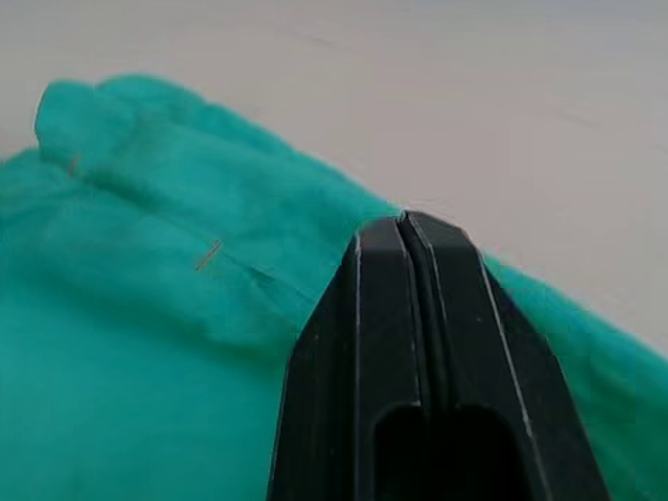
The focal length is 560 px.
Out of pixel <27, 409> and pixel <106, 264>, which one is the farther away?
pixel <106, 264>
Depth to pixel <113, 103>, please. (in cm)
27.0
Say how far pixel <492, 346> is from pixel <274, 237>. (in cm)
12.3
What's the z-distance of pixel <492, 346> from the camera? (in cm)
6.2
I'd like the distance from the camera to pixel <206, 311>. (in cm)
16.3
What is the depth value of pixel <253, 301>? (in cm)
16.2
